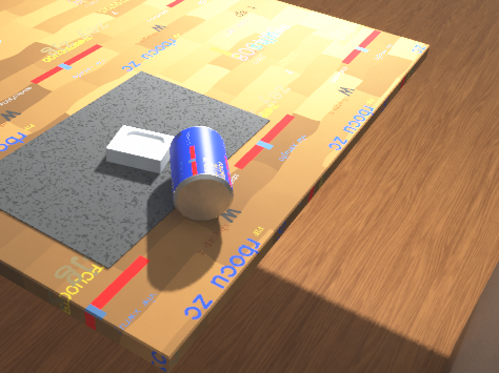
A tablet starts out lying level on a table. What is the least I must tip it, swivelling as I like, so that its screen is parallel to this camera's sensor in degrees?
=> Around 52°
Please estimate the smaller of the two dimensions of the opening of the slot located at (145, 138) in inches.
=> Around 1 in
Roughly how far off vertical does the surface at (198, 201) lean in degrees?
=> Around 0°
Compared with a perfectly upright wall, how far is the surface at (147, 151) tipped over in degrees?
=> Around 90°
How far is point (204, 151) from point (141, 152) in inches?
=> Around 5 in
